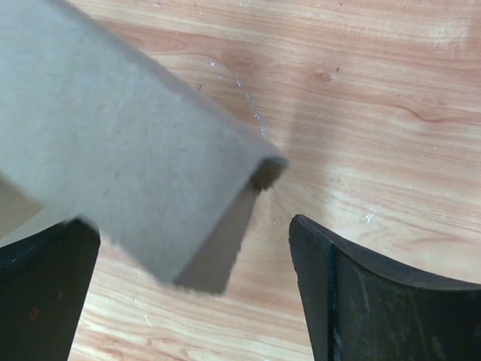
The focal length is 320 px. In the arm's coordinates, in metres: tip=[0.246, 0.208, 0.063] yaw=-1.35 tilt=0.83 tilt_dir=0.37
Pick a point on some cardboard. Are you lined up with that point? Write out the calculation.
Cardboard: at (51, 131)
Going straight down, the gripper lands at: (211, 202)
Gap right in the image ≈ -0.001 m
Gap up in the image ≈ 0.031 m
Image right, in the arm's axes = (cos(yaw), sin(yaw)) = (cos(-1.35), sin(-1.35)) = (0.219, -0.976)
Image up, in the arm's axes = (-sin(yaw), cos(yaw)) = (0.976, 0.219)
Move = gap right * image right + gap up * image up = -0.001 * (0.219, -0.976) + 0.031 * (0.976, 0.219) = (0.030, 0.008) m
Target = tip + move = (0.246, 0.208) + (0.030, 0.008) = (0.276, 0.216) m
Distance to move = sqrt(0.030^2 + 0.008^2) = 0.031 m
Lined up (within 0.02 m)? 0.031 >= 0.02, so no
